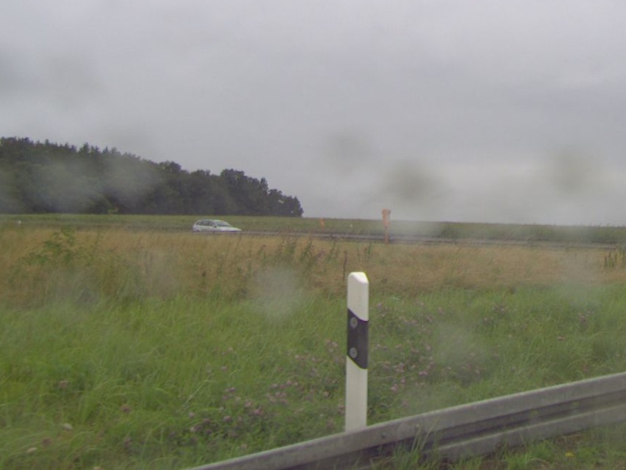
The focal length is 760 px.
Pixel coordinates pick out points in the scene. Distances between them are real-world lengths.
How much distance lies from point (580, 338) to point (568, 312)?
1.70 m

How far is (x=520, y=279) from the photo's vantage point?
12011 millimetres

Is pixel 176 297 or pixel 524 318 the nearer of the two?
pixel 524 318

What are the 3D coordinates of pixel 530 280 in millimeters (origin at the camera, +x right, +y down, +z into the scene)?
(3775, 760, 12919)

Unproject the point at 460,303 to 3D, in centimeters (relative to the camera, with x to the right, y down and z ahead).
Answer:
(193, 85, 984)

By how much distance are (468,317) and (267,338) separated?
253cm

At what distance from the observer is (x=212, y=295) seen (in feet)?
34.4

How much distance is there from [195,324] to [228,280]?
3552 millimetres

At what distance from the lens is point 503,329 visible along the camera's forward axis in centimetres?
839

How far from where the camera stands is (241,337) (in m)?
7.41

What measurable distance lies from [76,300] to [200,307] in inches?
63.0

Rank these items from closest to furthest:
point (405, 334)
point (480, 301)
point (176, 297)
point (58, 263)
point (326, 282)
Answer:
1. point (405, 334)
2. point (480, 301)
3. point (176, 297)
4. point (58, 263)
5. point (326, 282)

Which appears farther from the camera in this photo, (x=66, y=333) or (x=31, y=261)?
(x=31, y=261)

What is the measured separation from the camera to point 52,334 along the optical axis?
7.89 meters

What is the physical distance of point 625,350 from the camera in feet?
23.9

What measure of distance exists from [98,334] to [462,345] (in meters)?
3.41

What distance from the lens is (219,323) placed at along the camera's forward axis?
822 cm

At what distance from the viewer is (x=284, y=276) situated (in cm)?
1295

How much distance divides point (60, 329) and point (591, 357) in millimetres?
5400

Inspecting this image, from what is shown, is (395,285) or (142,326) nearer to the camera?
(142,326)

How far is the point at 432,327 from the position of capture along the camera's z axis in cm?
736

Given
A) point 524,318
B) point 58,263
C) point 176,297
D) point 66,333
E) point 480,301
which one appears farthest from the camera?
point 58,263

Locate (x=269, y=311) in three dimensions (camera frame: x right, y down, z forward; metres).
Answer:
(-0.50, 0.86, 9.02)
